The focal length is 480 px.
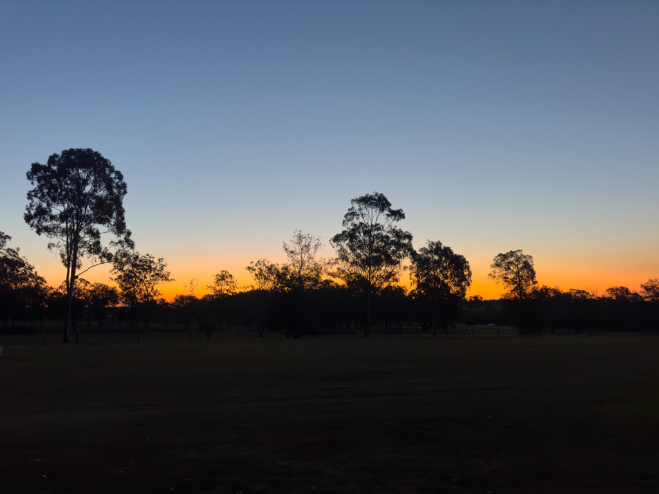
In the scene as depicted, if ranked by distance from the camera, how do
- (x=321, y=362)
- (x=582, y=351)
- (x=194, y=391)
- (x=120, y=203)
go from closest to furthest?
(x=194, y=391) → (x=321, y=362) → (x=582, y=351) → (x=120, y=203)

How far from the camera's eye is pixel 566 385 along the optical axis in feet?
43.0

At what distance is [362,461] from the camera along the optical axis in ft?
19.2

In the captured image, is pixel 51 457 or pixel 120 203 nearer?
pixel 51 457

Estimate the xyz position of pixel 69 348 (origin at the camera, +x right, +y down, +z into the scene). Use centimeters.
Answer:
(-1829, 719, 3353)

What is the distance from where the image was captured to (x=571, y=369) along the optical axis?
17.7m

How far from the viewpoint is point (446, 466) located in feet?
18.6

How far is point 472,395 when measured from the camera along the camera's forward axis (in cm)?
1122

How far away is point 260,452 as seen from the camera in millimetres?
6250

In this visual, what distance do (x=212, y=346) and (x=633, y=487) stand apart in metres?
35.9

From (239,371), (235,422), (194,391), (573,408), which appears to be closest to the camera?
(235,422)

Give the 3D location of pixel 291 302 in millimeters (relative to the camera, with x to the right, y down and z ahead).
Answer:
(-5576, 8245, 70500)

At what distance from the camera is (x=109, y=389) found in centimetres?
1246

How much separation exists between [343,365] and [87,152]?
1423 inches

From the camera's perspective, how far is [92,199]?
44.2m

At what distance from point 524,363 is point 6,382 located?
18.9m

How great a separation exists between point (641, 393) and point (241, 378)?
35.6 feet

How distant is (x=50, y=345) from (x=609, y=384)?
4076 cm

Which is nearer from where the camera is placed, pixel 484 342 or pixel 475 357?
pixel 475 357

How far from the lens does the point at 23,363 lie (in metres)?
20.8

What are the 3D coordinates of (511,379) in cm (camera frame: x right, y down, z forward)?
(549, 401, 1437)

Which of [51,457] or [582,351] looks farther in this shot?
[582,351]

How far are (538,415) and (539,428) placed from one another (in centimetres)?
119
